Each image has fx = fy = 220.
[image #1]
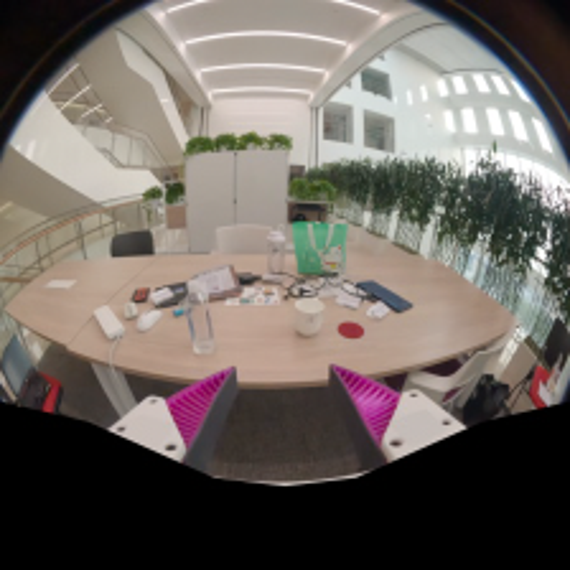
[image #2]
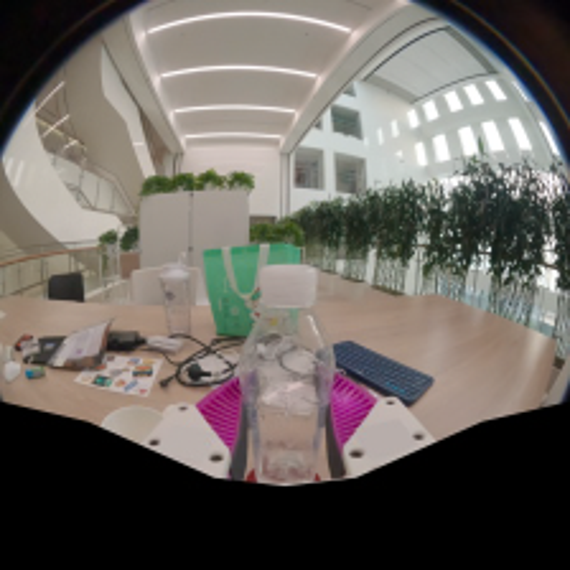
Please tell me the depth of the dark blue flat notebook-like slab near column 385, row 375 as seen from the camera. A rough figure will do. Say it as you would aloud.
forty centimetres

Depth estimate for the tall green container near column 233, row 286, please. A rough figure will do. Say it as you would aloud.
fifty-nine centimetres

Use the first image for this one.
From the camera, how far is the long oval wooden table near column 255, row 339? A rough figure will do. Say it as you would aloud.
sixty-four centimetres

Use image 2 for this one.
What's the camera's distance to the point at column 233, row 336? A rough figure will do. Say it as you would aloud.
sixty-two centimetres

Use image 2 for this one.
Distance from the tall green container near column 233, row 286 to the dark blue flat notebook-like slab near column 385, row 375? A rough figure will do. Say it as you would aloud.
forty-four centimetres

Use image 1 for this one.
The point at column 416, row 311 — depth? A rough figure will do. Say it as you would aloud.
eighty-one centimetres

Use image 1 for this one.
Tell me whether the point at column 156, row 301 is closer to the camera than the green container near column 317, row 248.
yes

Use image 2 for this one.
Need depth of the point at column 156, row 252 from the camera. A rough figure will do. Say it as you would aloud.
two hundred fifty-one centimetres

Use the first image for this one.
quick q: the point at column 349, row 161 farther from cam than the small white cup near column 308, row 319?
yes

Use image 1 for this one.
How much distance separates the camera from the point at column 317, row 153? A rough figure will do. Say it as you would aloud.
six hundred seventy-nine centimetres

